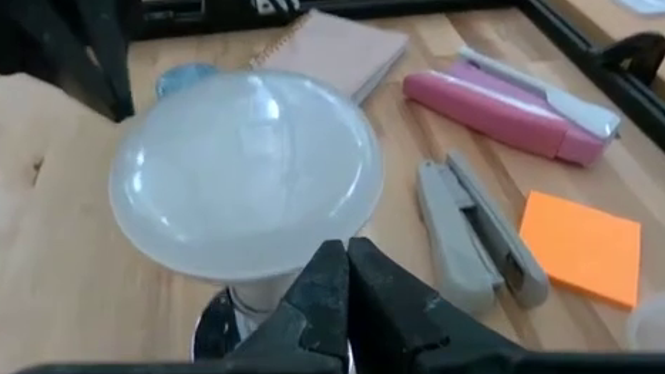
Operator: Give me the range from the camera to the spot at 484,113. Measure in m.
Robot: It's 0.402 m away.
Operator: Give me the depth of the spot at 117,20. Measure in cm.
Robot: Approximately 17.7 cm.
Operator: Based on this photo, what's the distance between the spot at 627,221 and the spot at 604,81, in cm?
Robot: ~18.0 cm
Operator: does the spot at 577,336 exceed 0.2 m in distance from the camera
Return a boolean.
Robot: true
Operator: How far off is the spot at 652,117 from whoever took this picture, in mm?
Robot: The spot at 652,117 sits about 413 mm away.
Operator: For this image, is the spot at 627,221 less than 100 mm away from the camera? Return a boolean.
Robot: false
